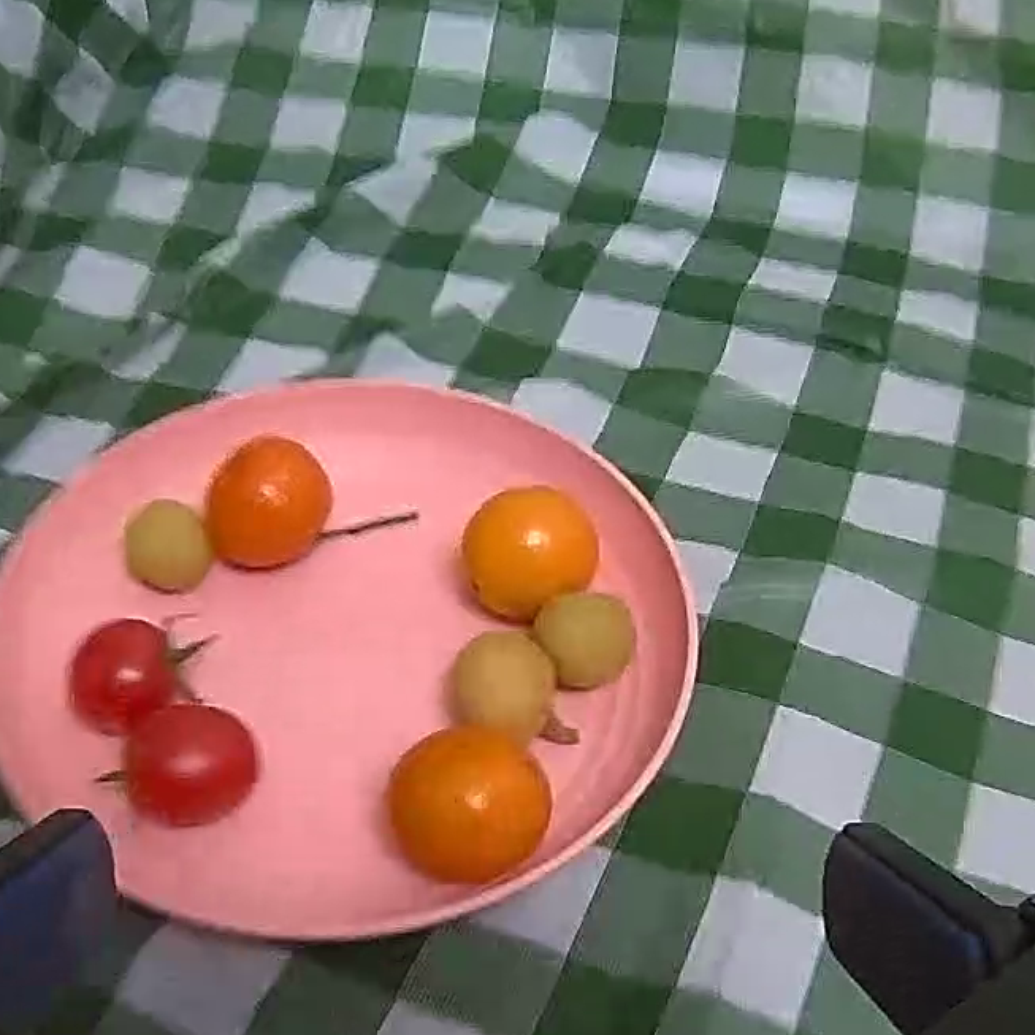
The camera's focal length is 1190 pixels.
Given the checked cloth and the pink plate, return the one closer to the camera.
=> The pink plate is nearer the lens.
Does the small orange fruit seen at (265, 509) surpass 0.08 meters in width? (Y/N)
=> N
